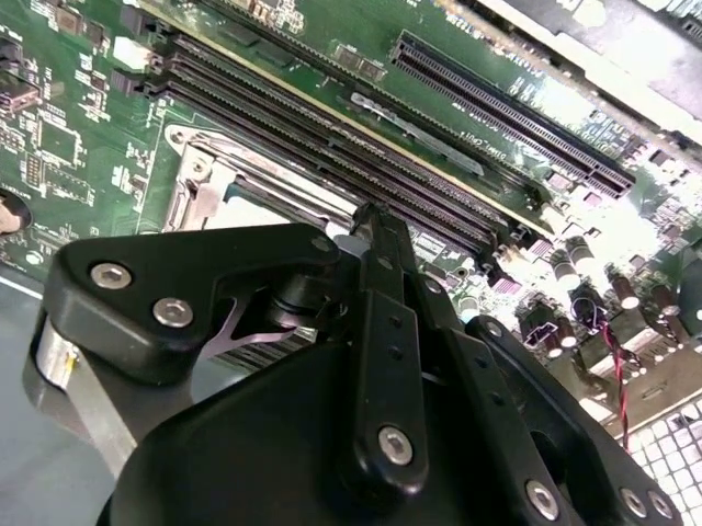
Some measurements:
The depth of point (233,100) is 6 inches.
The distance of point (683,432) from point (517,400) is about 8 inches.
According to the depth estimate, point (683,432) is 10 inches from the camera.
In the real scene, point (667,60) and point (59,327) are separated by 4 inches, point to point.
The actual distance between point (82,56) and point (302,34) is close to 3 inches.
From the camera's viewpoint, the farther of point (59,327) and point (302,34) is point (302,34).
